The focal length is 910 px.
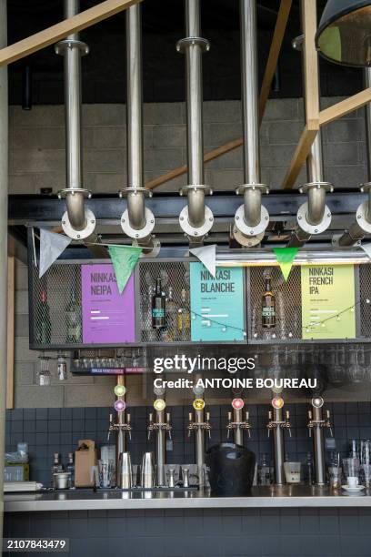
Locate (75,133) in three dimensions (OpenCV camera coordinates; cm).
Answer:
(-61, -81, 509)

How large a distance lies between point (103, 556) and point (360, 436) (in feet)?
8.67

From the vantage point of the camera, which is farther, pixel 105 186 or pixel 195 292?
pixel 105 186

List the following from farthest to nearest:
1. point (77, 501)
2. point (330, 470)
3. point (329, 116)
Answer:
1. point (330, 470)
2. point (77, 501)
3. point (329, 116)

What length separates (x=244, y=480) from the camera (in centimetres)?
577

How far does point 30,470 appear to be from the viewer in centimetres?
739

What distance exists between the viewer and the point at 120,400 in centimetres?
709

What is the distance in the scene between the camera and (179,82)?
748 centimetres

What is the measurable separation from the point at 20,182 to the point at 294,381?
303 cm

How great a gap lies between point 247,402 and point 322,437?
702 millimetres

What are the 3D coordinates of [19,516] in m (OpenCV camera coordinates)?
(-1.02, 1.46, 5.61)

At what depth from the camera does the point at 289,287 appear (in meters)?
5.69

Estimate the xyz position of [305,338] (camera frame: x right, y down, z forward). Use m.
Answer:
(0.74, 0.37, 5.66)

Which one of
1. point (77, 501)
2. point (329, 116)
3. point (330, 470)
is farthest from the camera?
point (330, 470)

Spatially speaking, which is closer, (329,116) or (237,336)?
(329,116)

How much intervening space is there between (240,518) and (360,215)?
6.52 ft

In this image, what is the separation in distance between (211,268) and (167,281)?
0.29 meters

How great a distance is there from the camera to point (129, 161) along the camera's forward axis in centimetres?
512

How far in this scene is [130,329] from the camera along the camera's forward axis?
565cm

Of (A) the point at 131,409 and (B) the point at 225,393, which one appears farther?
(A) the point at 131,409

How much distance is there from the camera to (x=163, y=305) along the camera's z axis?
18.2ft

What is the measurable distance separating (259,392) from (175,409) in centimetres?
145

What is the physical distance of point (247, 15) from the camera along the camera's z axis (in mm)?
5141
